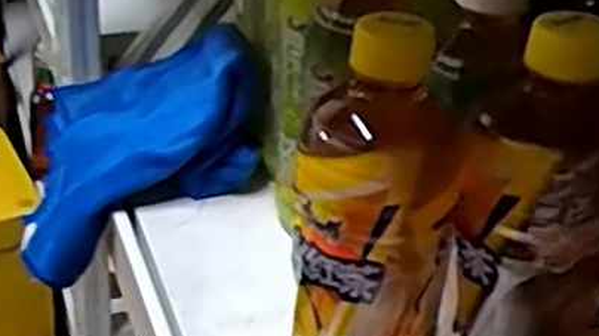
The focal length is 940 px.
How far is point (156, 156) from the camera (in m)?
0.67
